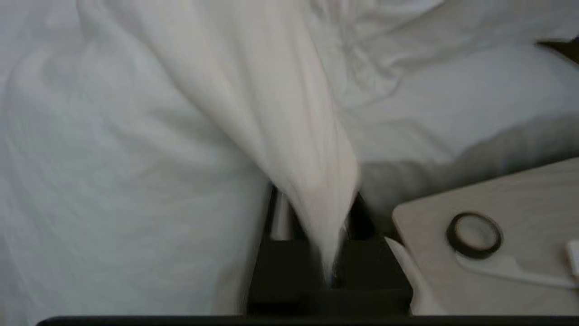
[request] Say the depth of the spot at pixel (529, 216). I need it in inches.
[reply] The depth is 15.0 inches.
[request] Say the depth of the spot at pixel (417, 257). I need it in inches.
[reply] The depth is 14.4 inches.
[request] Say the depth of the spot at pixel (472, 96). I need it in inches.
[reply] The depth is 16.9 inches.
[request] Say the depth of the spot at pixel (483, 93). I need it in inches.
[reply] The depth is 16.8 inches.
[request] Say the depth of the spot at pixel (386, 125). I need it in inches.
[reply] The depth is 16.8 inches.
[request] Say the depth of the spot at pixel (451, 229). I need it in inches.
[reply] The depth is 14.5 inches.
[request] what depth is the spot at pixel (480, 294) at
I need it in inches.
[reply] Close to 13.3 inches.
